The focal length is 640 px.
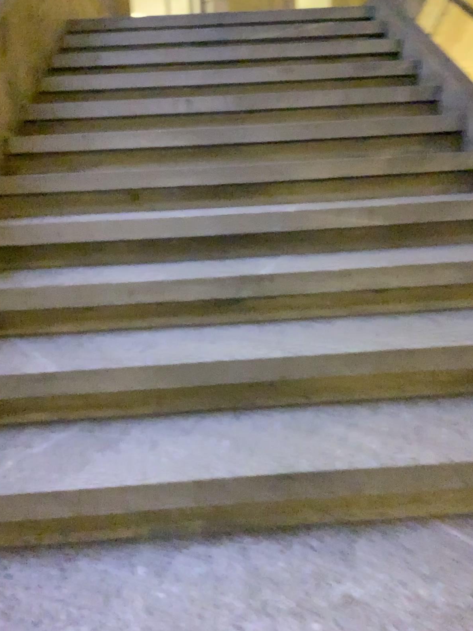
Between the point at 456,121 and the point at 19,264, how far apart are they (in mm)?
1850

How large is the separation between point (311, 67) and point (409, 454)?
2.47m

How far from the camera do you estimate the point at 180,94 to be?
311cm

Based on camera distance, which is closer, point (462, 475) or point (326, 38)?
point (462, 475)

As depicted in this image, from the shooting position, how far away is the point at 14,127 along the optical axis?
9.14 ft

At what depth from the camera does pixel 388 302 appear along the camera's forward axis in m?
1.92

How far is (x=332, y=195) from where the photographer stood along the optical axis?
8.07ft

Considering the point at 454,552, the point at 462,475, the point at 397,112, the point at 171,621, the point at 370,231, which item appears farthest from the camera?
the point at 397,112

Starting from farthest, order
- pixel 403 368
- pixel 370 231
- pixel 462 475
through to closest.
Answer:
pixel 370 231, pixel 403 368, pixel 462 475

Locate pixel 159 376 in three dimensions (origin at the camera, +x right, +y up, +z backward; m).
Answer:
(-0.19, -0.16, -1.61)

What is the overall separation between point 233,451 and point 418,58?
8.52ft

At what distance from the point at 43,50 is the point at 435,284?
253 cm

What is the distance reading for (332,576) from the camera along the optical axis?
1200mm

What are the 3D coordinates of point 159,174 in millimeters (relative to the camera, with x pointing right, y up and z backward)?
(-294, 537, -2449)

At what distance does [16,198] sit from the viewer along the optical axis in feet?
7.88

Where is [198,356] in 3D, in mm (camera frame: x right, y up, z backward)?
(-98, -105, -1629)

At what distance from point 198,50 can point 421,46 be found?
1218mm

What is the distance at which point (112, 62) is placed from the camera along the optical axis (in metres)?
3.49

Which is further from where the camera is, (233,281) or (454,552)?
(233,281)

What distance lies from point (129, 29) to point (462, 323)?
311 cm

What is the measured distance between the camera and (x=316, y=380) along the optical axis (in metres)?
1.65

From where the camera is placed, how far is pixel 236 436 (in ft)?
4.90

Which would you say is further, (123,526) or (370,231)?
(370,231)
